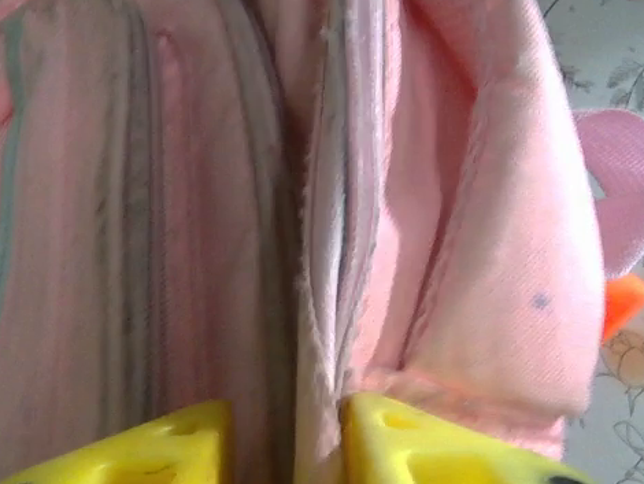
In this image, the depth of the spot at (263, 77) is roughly 0.124 metres.
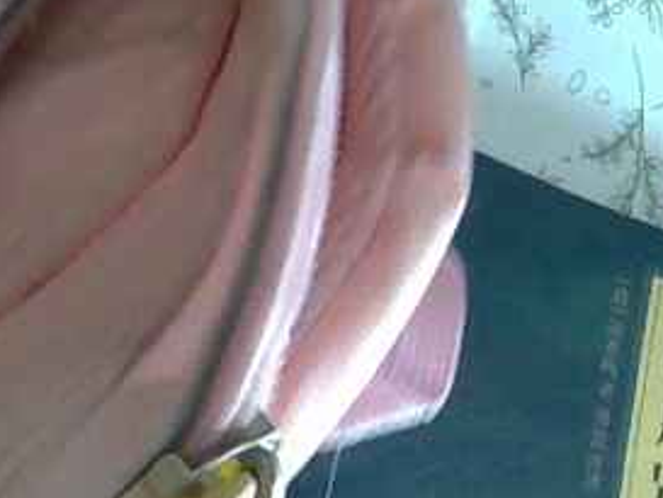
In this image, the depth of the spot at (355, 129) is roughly 0.105 metres.
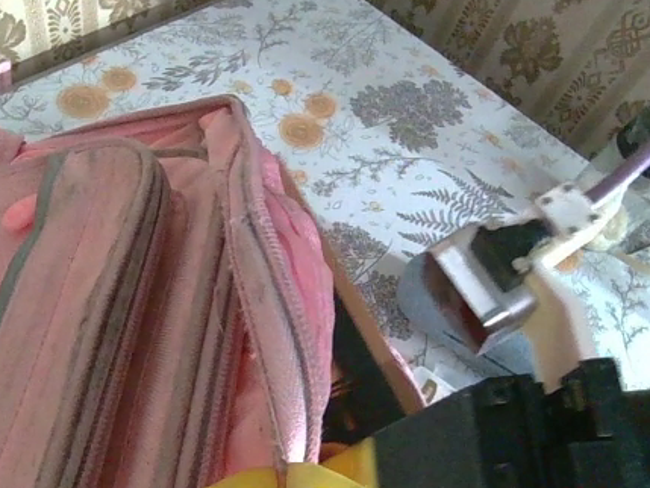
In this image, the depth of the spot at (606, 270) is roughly 0.518 metres.
